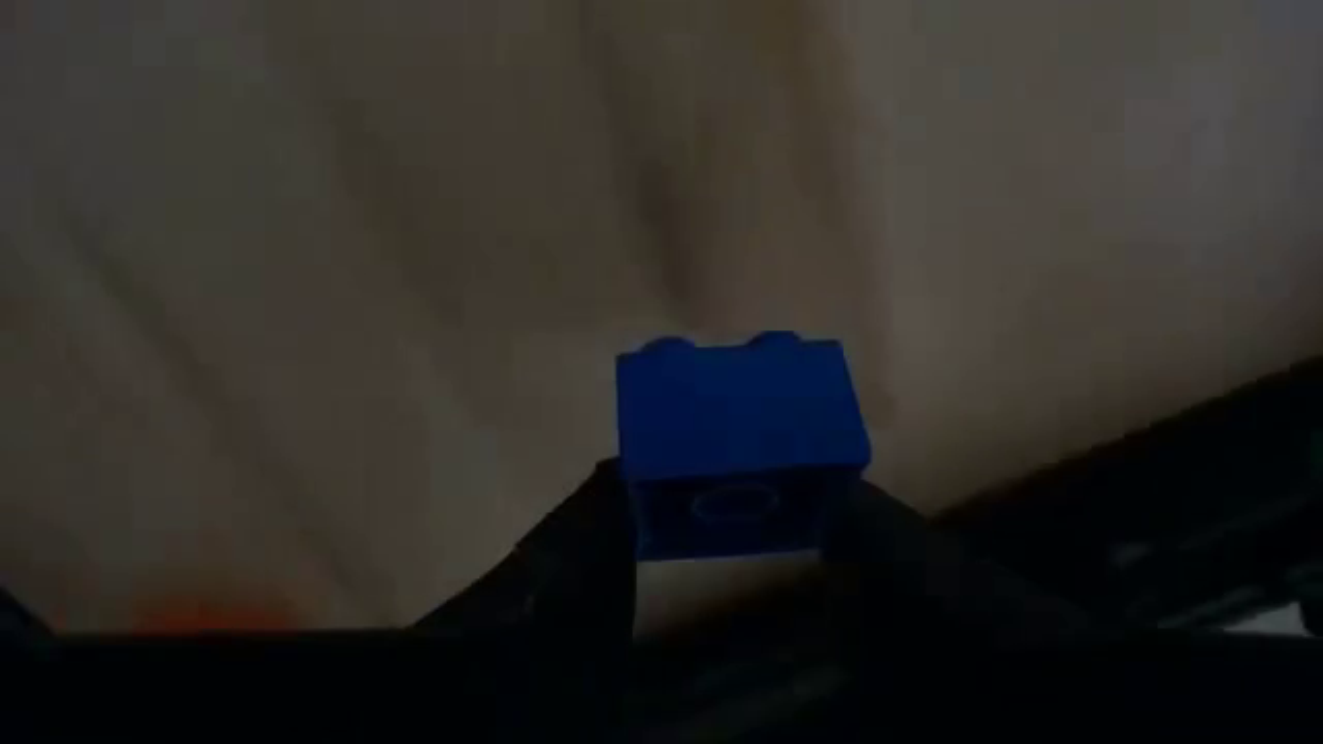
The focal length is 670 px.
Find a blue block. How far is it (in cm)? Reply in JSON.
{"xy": [736, 414], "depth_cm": 9.0}
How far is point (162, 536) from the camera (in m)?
0.137
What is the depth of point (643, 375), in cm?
9.4
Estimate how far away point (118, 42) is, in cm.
9.9
